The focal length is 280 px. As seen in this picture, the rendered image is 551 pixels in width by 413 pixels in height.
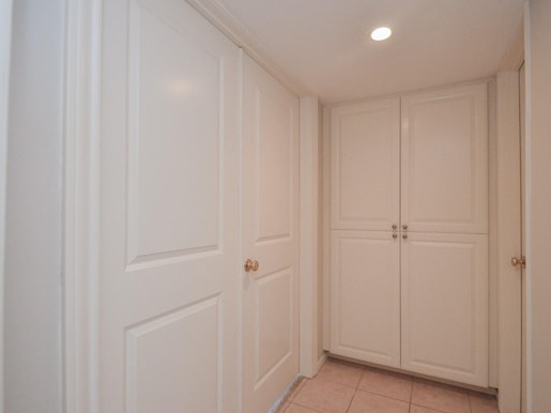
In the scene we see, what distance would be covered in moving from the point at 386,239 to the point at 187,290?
4.95ft

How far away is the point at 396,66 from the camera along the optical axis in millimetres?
1648

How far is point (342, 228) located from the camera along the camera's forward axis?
222cm

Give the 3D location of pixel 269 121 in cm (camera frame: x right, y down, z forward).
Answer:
(-4, -52, 168)

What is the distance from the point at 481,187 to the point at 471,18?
3.41 ft

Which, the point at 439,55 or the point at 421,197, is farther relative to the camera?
the point at 421,197

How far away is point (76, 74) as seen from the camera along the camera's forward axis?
2.45 feet

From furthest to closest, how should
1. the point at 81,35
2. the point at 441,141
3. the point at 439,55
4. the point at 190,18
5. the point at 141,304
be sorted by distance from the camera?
the point at 441,141, the point at 439,55, the point at 190,18, the point at 141,304, the point at 81,35

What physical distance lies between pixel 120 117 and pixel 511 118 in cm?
206

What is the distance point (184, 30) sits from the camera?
1.09m

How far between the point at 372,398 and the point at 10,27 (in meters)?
2.37

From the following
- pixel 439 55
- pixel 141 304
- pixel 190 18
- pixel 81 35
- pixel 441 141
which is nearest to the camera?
pixel 81 35

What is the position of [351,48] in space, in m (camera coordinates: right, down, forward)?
(0.41, -0.85, 1.46)

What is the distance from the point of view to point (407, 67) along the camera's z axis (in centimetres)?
166

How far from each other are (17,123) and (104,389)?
2.45 feet

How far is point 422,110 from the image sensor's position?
76.8 inches

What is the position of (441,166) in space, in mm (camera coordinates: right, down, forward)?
(1149, -278, 1887)

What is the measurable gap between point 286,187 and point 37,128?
1.35 metres

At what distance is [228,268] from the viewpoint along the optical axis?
1.34 meters

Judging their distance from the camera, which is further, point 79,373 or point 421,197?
point 421,197

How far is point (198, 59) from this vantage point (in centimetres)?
115

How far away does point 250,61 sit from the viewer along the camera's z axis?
1500mm

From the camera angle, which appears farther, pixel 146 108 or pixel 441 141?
pixel 441 141
